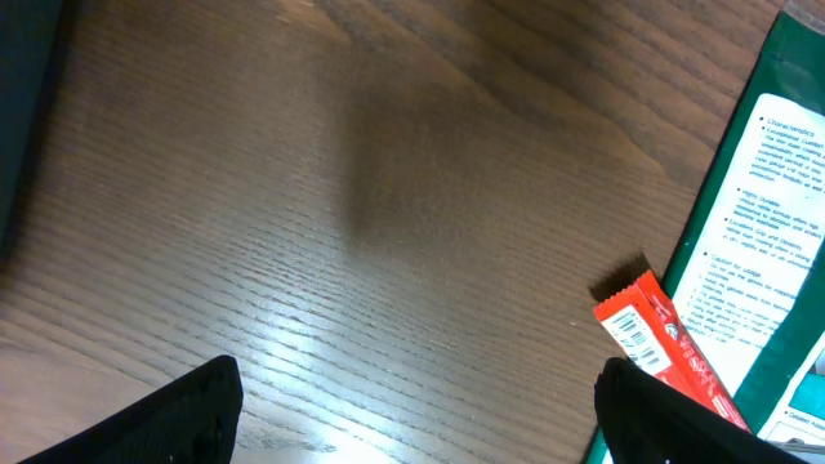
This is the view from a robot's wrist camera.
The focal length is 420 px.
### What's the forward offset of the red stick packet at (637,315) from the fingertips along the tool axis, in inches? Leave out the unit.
3.3

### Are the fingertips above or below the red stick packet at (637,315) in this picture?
below

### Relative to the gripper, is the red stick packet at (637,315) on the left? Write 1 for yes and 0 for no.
0

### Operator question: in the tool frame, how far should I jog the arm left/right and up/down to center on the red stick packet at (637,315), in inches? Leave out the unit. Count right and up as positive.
(4.0, -1.8)

